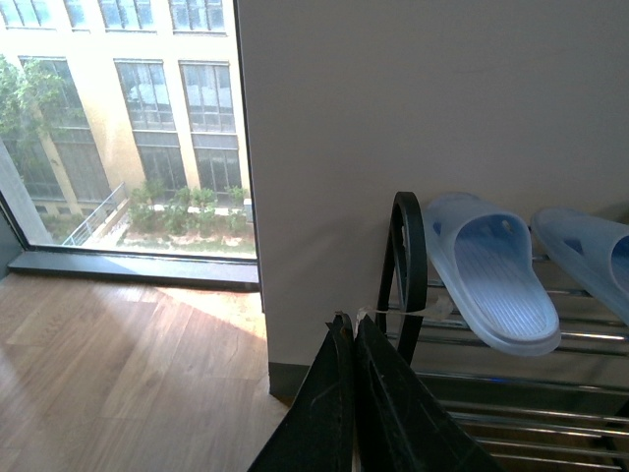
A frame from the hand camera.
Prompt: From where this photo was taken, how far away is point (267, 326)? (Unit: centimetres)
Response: 70.2cm.

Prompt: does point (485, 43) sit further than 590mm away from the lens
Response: No.

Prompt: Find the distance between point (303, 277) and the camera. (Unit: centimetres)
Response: 61.7cm.

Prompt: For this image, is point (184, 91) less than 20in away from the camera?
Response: No.

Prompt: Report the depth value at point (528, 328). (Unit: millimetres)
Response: 323mm.

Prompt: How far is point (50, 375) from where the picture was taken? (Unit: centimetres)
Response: 90.1cm.

